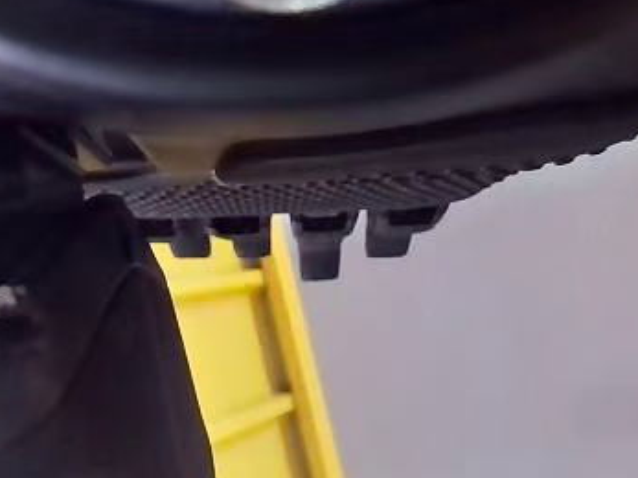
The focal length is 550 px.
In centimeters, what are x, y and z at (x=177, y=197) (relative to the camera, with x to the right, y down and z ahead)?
(-2.0, -0.6, 7.8)

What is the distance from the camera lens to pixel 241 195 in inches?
3.09

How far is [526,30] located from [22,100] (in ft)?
0.15

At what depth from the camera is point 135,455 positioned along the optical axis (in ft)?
0.20

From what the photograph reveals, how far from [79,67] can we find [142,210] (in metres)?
0.04

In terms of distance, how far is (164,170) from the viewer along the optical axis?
0.07m

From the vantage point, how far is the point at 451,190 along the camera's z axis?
82 millimetres

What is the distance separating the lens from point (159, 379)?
66mm

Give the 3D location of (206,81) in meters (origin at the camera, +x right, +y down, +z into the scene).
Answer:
(-0.010, -0.014, 0.052)

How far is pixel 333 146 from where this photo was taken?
0.06 m

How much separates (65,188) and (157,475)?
0.04 metres

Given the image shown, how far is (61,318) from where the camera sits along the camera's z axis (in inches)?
2.19

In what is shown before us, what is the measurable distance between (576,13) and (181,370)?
0.06 m

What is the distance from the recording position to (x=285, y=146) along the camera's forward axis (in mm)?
63

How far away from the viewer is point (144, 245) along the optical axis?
0.07m

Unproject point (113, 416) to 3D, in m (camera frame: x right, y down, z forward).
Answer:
(-0.023, 0.020, 0.059)

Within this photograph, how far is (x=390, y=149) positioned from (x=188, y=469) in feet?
0.15

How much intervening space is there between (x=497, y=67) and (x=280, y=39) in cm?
1.9
